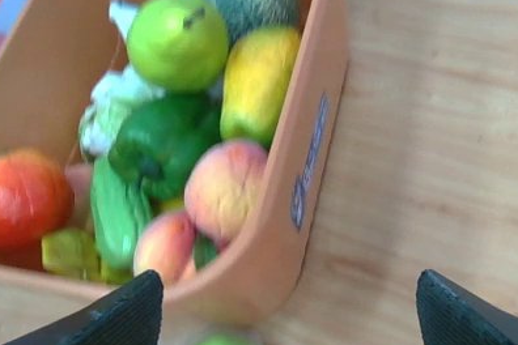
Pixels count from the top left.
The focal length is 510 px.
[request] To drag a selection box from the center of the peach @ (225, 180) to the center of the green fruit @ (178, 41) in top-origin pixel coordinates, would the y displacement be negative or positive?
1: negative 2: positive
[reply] 1
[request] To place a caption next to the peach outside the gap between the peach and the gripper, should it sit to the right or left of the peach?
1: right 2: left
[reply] 2
